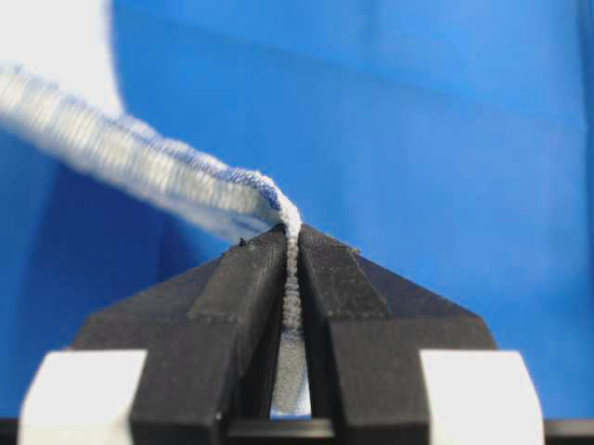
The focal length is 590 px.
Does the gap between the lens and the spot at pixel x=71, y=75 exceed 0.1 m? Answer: Yes.
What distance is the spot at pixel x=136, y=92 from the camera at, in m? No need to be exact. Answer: Roughly 0.31 m.
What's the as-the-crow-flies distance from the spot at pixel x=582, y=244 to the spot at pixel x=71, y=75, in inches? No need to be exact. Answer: Roughly 13 in.
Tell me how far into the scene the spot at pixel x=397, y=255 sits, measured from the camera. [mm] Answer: Roughly 332 mm.
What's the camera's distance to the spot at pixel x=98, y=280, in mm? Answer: Roughly 277 mm.
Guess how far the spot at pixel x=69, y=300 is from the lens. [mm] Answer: Roughly 270 mm.
